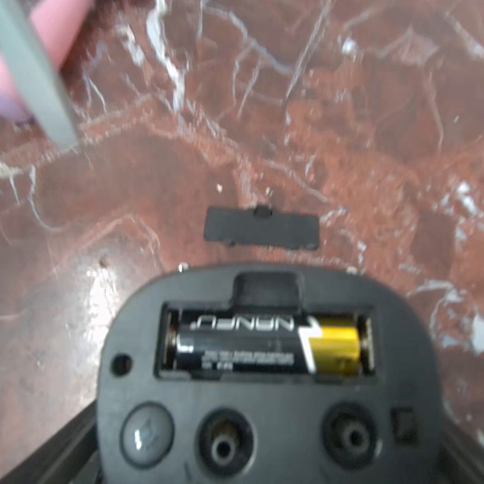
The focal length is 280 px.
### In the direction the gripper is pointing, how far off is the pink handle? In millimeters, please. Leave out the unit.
143

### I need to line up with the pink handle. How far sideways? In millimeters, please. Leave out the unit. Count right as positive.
-123

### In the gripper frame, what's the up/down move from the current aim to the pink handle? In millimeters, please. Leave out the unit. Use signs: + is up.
+129

